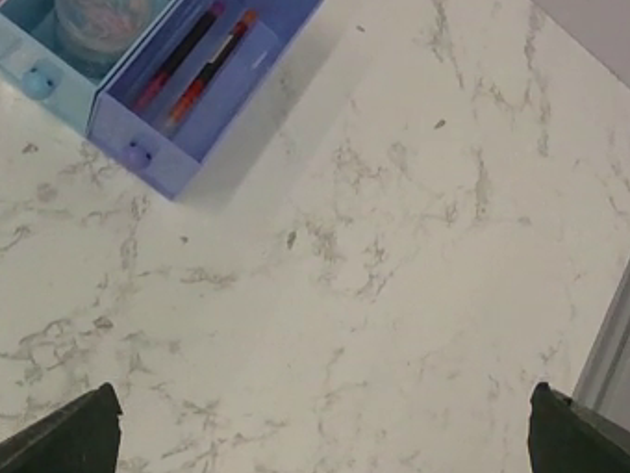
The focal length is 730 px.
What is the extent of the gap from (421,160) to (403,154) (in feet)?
0.058

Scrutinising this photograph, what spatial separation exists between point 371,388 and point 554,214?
0.243 m

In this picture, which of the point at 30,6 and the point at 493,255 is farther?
the point at 493,255

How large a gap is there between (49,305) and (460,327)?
0.314 meters

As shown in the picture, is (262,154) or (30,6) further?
(262,154)

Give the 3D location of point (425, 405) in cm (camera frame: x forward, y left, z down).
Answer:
(55.7, -8.6, 13.2)

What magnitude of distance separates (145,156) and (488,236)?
0.973 feet

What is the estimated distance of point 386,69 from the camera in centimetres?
62.2

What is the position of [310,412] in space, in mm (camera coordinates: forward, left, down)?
(522, 3, 129)

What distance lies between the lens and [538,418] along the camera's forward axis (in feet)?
0.458

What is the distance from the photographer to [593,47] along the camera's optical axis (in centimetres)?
70.8

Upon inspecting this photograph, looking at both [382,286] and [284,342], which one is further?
[382,286]

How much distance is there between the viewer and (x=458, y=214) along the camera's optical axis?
612mm

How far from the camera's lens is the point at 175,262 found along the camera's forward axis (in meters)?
0.515

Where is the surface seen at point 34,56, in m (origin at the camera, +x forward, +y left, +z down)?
(0.452, 0.170, -0.108)

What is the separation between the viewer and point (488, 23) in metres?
0.675

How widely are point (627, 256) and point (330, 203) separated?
29.9cm

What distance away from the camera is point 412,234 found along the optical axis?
1.938ft

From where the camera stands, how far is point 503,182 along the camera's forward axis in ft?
2.091

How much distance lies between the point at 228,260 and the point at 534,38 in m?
0.373

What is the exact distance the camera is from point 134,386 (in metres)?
0.483

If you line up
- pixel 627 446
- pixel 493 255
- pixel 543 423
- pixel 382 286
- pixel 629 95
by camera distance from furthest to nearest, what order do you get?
1. pixel 629 95
2. pixel 493 255
3. pixel 382 286
4. pixel 543 423
5. pixel 627 446

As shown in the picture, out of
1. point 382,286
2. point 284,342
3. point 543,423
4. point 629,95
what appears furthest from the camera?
point 629,95
